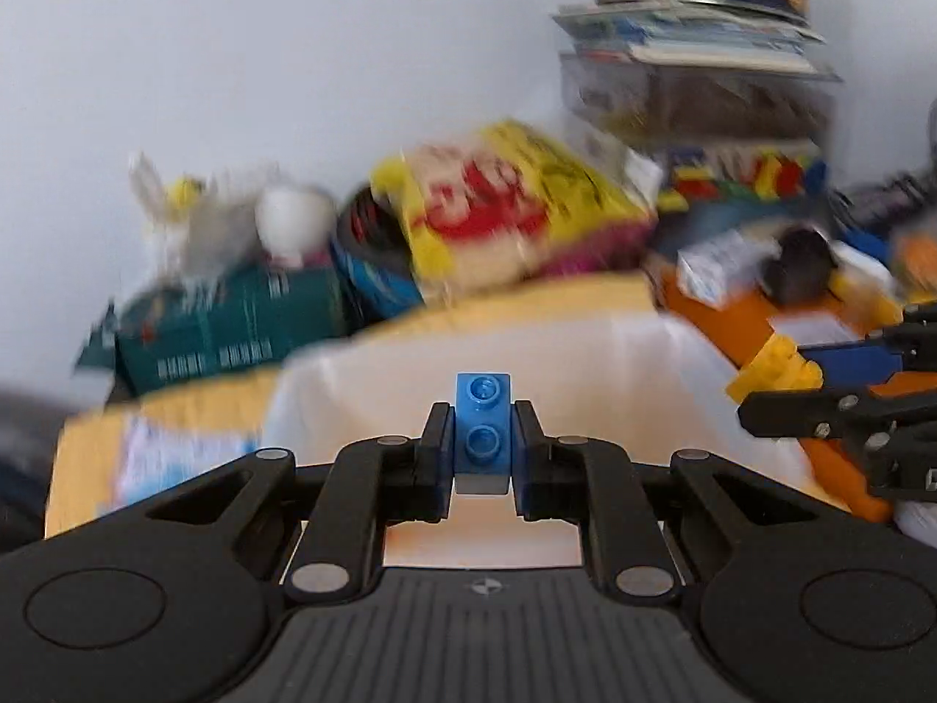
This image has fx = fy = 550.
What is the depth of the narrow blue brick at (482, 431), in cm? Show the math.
Physical span ~ 3.0 cm
Endpoints: (482, 372), (482, 495)
Span in the image = 495 - 372 = 123 px
Depth = focal length * physical span / span in the image = 550 * 3.0 / 123 = 13.4 cm
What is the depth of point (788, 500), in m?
0.073
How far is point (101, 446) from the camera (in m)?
0.387
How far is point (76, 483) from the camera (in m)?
0.359
